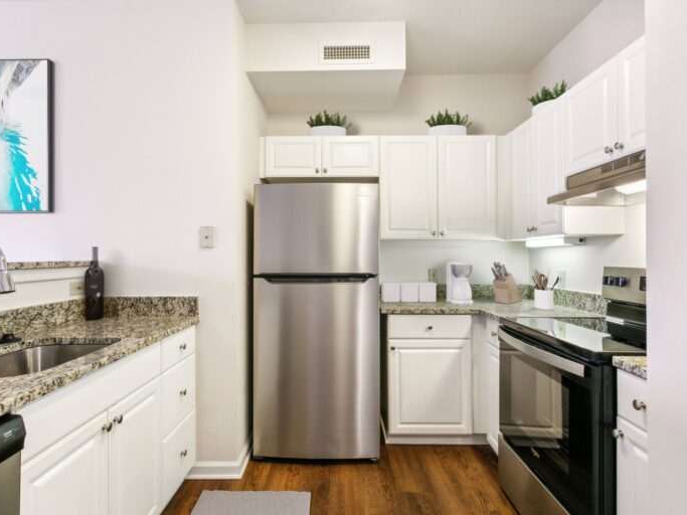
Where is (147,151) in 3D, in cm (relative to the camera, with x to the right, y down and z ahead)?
(-106, -57, 207)

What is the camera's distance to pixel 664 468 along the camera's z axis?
821 mm

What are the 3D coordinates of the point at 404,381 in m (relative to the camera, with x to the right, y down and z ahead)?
(0.37, 0.76, 2.41)

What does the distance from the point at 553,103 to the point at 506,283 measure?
3.82 feet

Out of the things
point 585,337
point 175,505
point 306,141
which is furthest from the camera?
point 306,141

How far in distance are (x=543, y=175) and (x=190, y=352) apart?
2.20 metres

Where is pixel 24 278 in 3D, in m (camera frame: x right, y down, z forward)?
(-1.36, 0.09, 1.61)

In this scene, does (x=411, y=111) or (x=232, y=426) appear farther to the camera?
(x=411, y=111)

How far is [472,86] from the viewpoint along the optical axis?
3.12 m

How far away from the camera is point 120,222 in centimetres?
207

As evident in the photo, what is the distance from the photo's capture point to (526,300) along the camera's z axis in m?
2.97

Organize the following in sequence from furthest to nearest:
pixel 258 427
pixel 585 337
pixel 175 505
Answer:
pixel 258 427, pixel 175 505, pixel 585 337

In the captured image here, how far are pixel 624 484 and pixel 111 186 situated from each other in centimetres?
253

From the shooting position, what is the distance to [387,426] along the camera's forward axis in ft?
8.22

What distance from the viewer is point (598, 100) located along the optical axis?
73.3 inches

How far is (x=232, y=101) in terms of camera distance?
211cm

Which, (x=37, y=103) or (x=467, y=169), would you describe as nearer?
(x=37, y=103)

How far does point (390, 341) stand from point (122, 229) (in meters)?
1.67

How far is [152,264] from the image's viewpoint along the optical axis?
6.80 feet

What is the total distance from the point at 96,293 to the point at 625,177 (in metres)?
2.35

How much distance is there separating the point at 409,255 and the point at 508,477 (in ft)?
5.25

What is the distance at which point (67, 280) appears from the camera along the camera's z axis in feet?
6.14

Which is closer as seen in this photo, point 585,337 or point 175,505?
point 585,337
